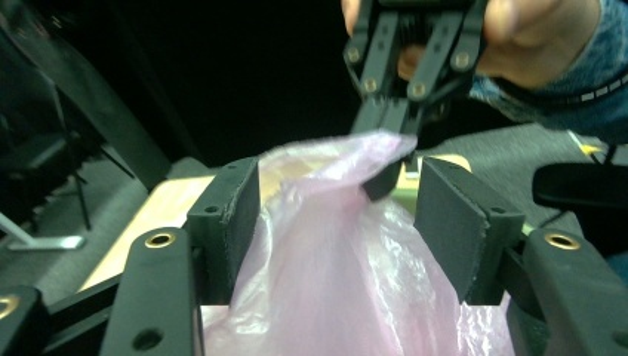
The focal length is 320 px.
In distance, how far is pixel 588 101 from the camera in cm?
23.4

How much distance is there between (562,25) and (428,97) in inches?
3.91

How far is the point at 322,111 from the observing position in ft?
4.227

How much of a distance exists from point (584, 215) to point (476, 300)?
0.458 meters

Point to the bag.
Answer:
[348, 260]

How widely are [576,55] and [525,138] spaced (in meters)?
1.402

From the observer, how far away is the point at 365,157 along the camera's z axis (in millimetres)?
110

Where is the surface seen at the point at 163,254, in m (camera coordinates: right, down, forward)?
(-0.031, 0.016, 0.067)

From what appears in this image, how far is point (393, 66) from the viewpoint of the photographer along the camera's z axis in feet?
0.574

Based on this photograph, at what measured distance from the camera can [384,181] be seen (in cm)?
12.8

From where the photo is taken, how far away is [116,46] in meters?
1.257

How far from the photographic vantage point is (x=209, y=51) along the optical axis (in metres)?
1.189

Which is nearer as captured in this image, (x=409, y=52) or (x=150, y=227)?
(x=409, y=52)

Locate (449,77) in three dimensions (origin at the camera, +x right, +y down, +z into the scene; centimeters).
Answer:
(6.5, -4.8, 15.3)

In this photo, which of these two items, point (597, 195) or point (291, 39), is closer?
point (597, 195)

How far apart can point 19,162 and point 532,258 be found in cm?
217.9

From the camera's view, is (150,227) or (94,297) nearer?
(94,297)

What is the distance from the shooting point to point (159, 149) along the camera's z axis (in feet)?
5.270
